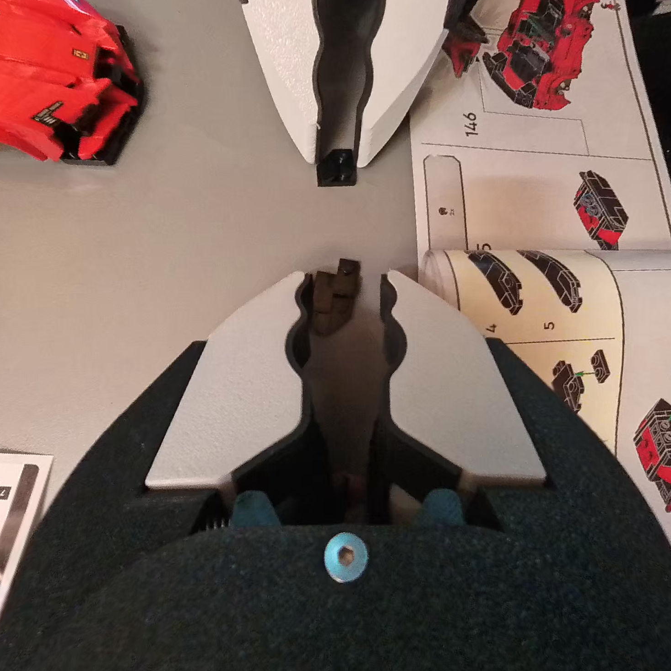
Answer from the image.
estimated depth of the grey worktop at 193,232: 144 mm
line length point 68,464 to the grey worktop at 193,232: 91 mm
measured distance point 452,338 to point 246,421: 54 mm
depth of point 584,387: 132 mm
greater camera distance (point 246,421, point 68,464): point 68,464
point 141,272 observed depth: 141 mm
shallower of point 614,89 and point 452,338: point 452,338
depth at point 165,100: 149 mm
